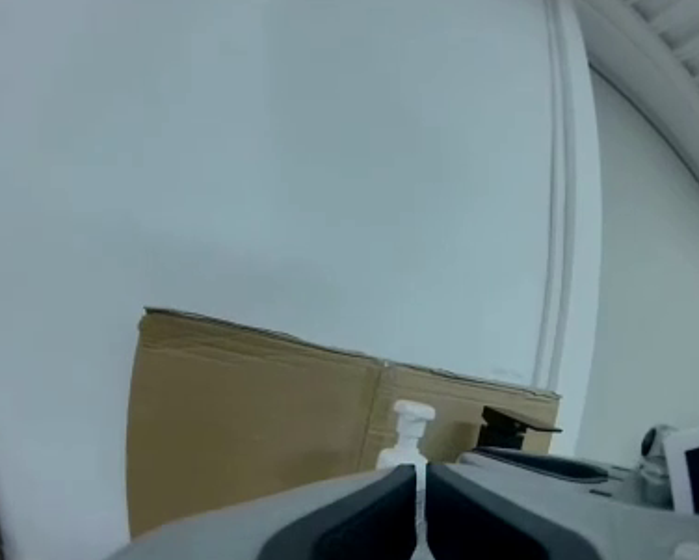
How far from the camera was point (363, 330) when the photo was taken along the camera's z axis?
366 mm

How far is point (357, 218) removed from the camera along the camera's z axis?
0.402 m

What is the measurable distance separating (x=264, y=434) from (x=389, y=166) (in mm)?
407

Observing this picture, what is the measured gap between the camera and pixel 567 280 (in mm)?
405

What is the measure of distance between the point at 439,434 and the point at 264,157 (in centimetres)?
45.5

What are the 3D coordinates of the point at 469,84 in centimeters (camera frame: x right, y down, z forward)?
(22.0, -41.6, 50.2)

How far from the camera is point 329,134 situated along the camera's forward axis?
0.429 metres

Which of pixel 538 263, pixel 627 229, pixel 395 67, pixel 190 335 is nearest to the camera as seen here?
pixel 190 335

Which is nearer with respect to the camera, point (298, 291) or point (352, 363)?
point (352, 363)

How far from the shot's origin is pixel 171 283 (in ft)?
1.172

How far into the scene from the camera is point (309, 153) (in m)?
0.419

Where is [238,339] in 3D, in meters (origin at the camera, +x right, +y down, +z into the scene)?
(-0.130, 0.065, 0.326)

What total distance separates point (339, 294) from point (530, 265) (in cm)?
33.2

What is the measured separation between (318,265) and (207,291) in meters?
0.146

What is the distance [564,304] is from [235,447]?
21.53 inches

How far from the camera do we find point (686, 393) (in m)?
0.644

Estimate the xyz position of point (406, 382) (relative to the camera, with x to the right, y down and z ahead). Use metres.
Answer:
(0.067, 0.127, 0.330)

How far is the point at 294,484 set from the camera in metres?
0.293

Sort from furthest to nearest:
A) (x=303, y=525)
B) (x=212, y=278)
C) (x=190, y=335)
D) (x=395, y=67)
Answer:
(x=395, y=67), (x=212, y=278), (x=190, y=335), (x=303, y=525)

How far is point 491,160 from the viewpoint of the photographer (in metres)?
0.463

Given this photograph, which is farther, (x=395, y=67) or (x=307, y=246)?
(x=395, y=67)

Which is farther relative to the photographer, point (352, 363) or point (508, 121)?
point (508, 121)

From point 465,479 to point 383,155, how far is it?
17.55 inches
